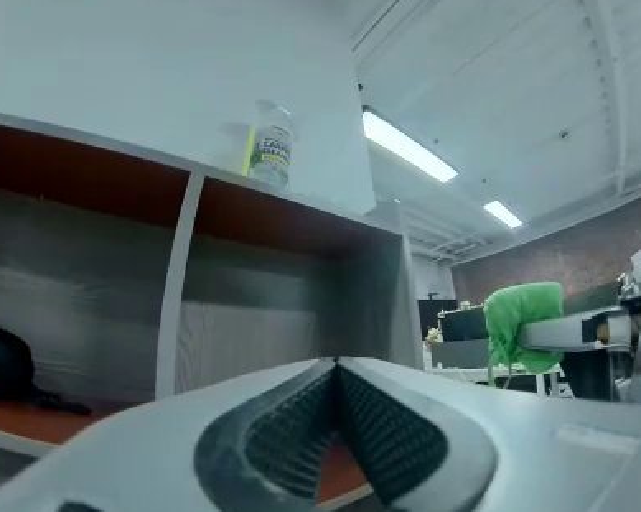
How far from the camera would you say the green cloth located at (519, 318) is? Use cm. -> 19.7
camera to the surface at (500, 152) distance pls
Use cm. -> 211.6
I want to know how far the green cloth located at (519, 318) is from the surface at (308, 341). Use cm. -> 25.8
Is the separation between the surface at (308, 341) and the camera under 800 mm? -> Yes
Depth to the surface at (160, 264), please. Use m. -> 0.261
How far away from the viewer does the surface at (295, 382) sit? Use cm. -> 9.2
